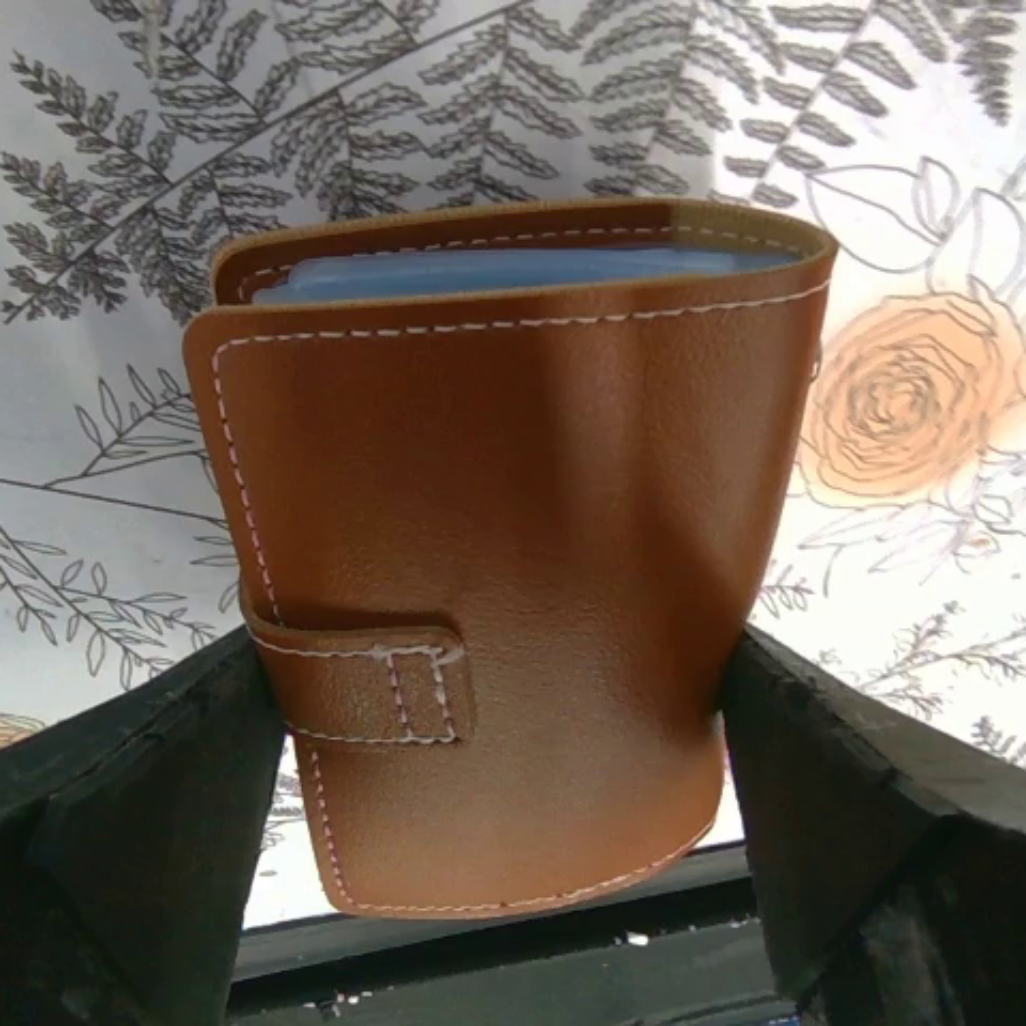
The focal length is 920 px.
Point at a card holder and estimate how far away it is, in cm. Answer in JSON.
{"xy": [499, 439], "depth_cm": 10.2}
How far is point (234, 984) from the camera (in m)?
0.222
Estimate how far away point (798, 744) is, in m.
0.109
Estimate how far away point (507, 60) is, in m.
0.116
